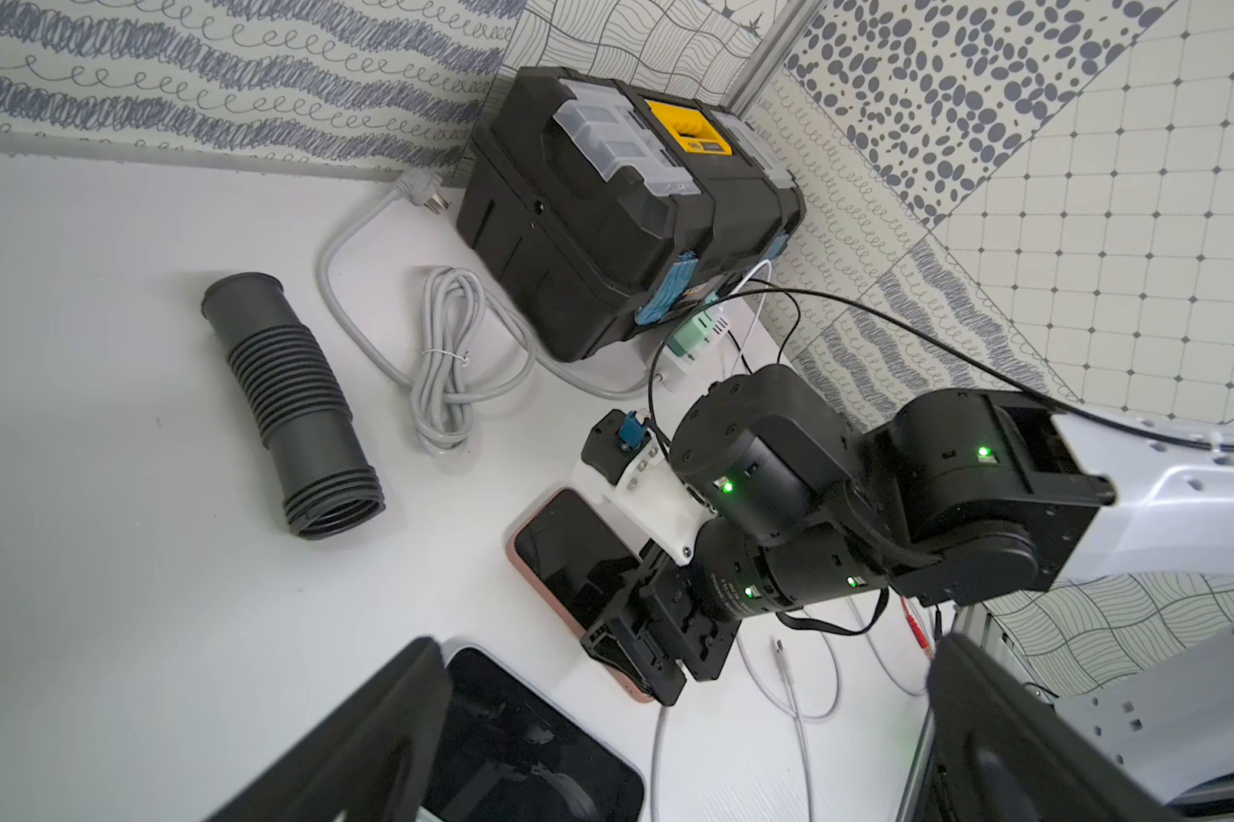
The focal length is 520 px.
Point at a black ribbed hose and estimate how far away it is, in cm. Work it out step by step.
Location: (296, 399)
Opposite edges: (241, 273), (344, 530)
Span in the image = √((344 - 241)² + (530 - 273)²) = 277 px
True span ≈ 16.5 cm
Depth = focal length × true span / span in the image = 520 × 16.5 / 277 = 31.0 cm
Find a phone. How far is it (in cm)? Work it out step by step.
Location: (573, 560)
Opposite edges: (537, 593), (609, 527)
Span in the image = √((609 - 537)² + (593 - 527)²) = 98 px
True span ≈ 7.2 cm
Depth = focal length × true span / span in the image = 520 × 7.2 / 98 = 38.2 cm
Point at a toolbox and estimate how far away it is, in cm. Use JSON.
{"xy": [630, 198], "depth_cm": 41.3}
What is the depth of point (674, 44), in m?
0.656
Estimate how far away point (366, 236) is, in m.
0.458
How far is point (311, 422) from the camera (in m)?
0.303
